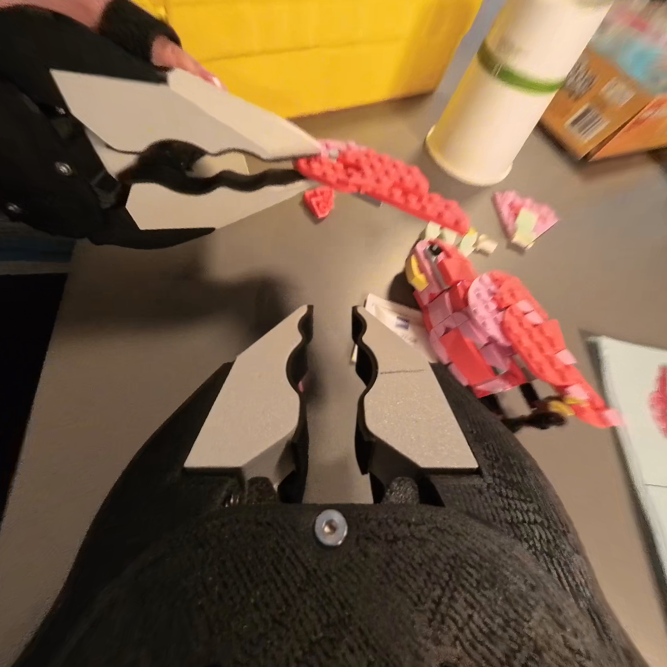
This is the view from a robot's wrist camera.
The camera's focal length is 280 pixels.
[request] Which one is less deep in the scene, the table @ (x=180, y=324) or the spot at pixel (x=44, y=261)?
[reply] Going with the table @ (x=180, y=324).
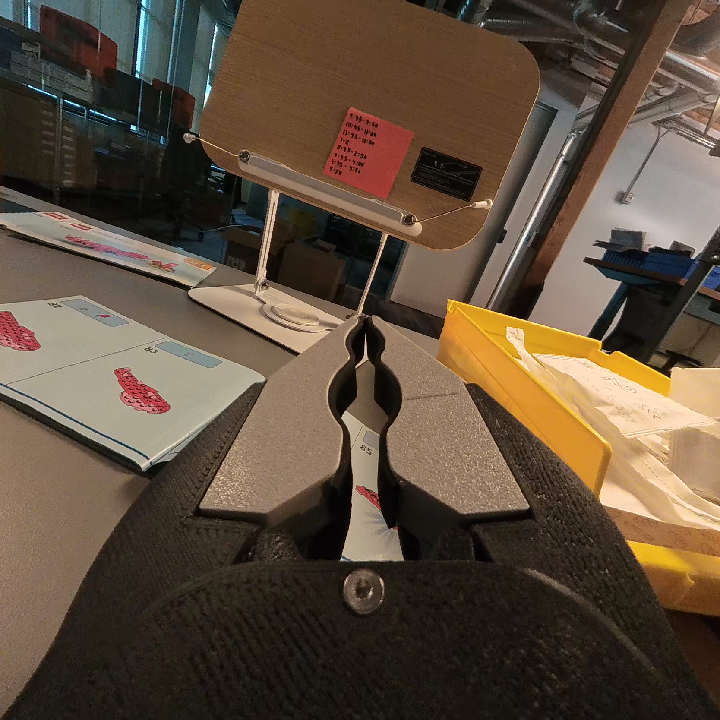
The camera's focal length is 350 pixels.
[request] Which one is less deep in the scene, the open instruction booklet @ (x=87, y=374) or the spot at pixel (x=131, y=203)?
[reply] Going with the open instruction booklet @ (x=87, y=374).
